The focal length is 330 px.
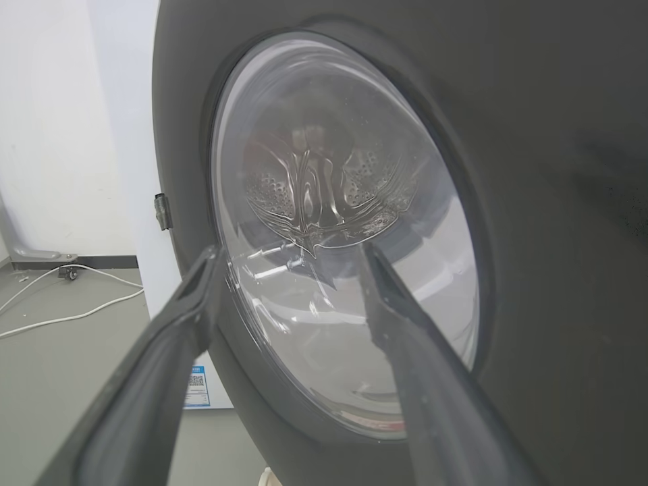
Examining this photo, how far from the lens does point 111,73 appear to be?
0.363m

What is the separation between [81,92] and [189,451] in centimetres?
94.1

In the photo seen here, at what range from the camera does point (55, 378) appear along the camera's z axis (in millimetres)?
706

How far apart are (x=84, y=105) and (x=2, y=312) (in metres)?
0.652

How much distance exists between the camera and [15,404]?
0.637 m

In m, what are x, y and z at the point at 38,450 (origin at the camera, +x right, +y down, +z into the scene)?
(-0.529, 0.388, 0.562)

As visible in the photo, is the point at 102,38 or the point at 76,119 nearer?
the point at 102,38

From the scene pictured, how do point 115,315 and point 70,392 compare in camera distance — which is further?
point 115,315

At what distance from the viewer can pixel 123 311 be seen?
925 mm

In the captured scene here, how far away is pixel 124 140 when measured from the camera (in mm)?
395

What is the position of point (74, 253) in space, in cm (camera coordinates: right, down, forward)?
(-85.3, 3.7, 106.3)

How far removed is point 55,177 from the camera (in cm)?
93.9

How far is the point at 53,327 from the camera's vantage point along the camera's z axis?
84.5 centimetres

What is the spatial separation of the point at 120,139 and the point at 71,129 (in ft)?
2.323

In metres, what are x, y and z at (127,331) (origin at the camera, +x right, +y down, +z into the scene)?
(-0.524, 0.237, 0.851)

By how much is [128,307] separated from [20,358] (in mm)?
273

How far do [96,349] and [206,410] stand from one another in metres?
0.370

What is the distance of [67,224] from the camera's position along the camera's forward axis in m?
1.013

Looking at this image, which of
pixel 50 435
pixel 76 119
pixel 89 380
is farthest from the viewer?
pixel 76 119

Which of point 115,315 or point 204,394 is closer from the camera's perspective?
point 204,394

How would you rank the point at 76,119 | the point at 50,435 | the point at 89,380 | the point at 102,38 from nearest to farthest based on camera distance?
the point at 102,38 → the point at 50,435 → the point at 89,380 → the point at 76,119

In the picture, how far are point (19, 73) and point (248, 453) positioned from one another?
1.113m

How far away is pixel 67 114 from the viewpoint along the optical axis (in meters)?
0.864
